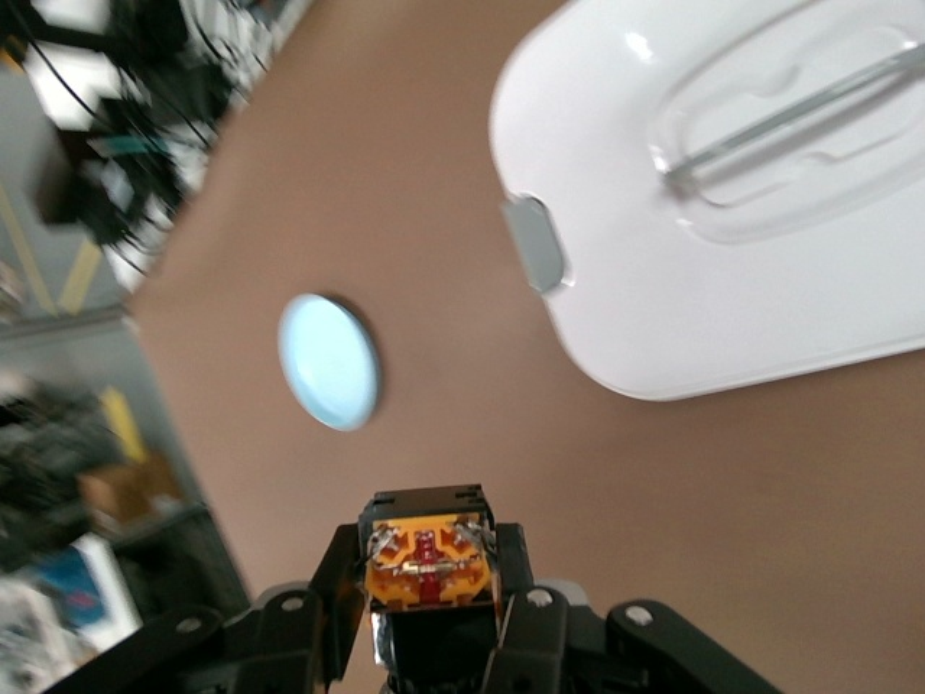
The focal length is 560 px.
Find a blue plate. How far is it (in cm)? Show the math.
Pixel: (328, 360)
Edges: (307, 295), (352, 430)
Span in pixels = √((352 − 307)² + (430 − 295)²) = 142 px
Physical span ≈ 19.1 cm
Distance = focal length × physical span ÷ span in pixels = 560 × 19.1 ÷ 142 = 75.3 cm
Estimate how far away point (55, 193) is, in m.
0.971
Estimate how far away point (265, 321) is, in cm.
85.8
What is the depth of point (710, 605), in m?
0.515
